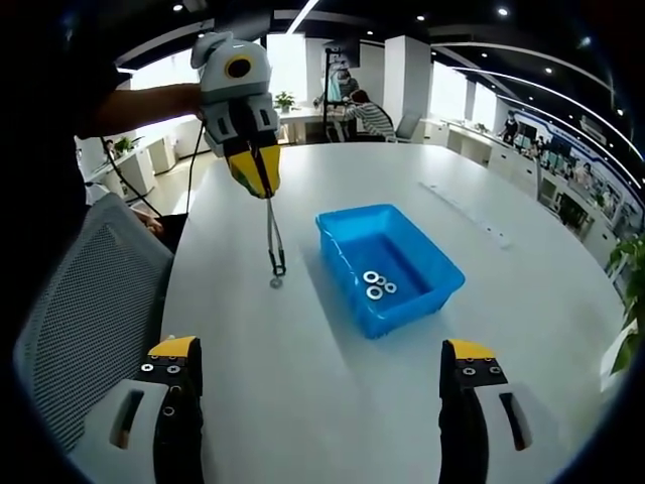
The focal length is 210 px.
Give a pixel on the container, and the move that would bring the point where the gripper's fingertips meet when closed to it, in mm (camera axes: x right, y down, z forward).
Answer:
[374,285], offset (57, -14, 127)

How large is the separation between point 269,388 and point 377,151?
806 mm

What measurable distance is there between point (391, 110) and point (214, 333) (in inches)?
180.99

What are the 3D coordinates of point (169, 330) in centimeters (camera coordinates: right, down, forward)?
(-18.4, 10.0, 19.1)

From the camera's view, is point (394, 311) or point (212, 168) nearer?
point (394, 311)

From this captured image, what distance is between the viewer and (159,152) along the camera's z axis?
2753 millimetres

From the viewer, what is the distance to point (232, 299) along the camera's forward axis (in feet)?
0.770

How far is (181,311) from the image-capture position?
0.702ft

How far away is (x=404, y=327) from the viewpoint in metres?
0.209

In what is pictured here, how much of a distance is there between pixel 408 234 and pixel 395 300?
0.315ft

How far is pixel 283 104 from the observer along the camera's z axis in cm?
258.8

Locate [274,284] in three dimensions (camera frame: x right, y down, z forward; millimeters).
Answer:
(-61, 47, 255)

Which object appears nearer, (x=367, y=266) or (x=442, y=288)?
(x=442, y=288)

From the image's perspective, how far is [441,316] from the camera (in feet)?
0.707

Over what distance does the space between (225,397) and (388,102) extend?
15.581 ft

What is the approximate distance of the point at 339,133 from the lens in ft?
7.237

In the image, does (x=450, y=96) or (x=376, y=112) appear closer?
(x=376, y=112)

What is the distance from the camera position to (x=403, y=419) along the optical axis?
13.1cm
